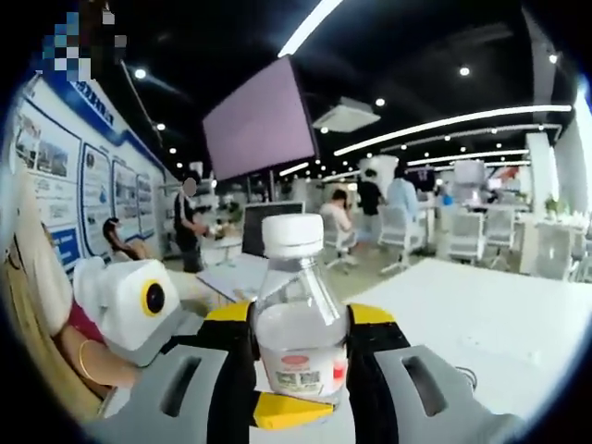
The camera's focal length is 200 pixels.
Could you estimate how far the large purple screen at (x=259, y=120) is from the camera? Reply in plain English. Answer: The distance from the camera to the large purple screen at (x=259, y=120) is 0.60 m.
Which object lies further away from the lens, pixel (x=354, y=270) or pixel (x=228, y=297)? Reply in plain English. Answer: Between pixel (x=354, y=270) and pixel (x=228, y=297), the object deeper in the scene is pixel (x=354, y=270).
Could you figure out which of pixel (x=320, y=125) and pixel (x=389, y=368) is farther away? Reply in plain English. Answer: Between pixel (x=320, y=125) and pixel (x=389, y=368), the one lying at greater depth is pixel (x=320, y=125).
